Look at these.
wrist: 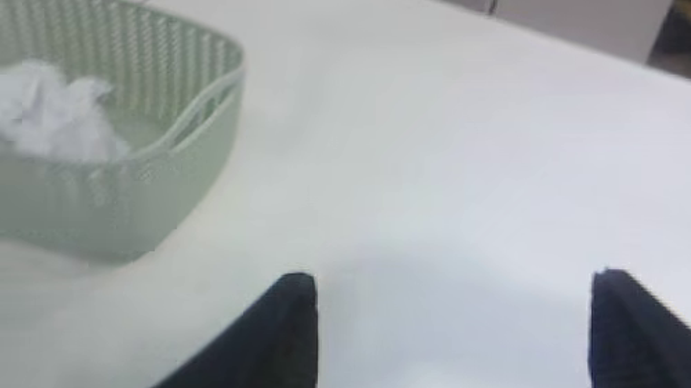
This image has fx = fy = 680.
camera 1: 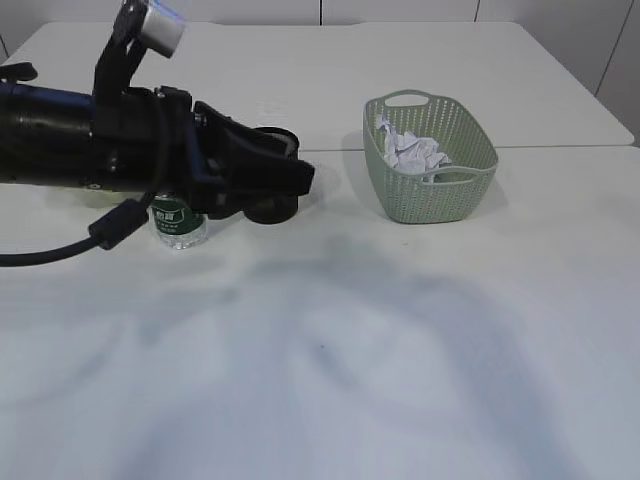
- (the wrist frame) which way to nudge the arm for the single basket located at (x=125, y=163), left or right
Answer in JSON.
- {"answer": "left"}
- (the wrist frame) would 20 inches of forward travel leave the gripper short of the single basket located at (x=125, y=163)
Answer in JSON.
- {"answer": false}
